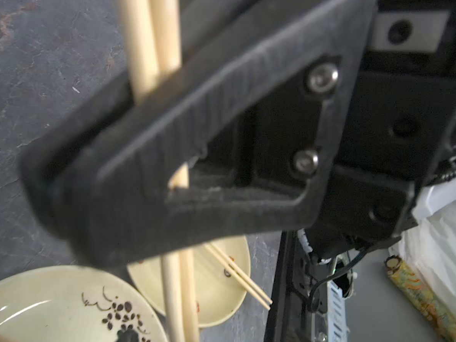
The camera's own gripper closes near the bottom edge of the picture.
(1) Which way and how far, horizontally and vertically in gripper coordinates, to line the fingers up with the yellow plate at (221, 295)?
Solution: Right: 12 millimeters / down: 118 millimeters.
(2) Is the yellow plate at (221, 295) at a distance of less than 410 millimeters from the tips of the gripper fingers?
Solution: Yes.
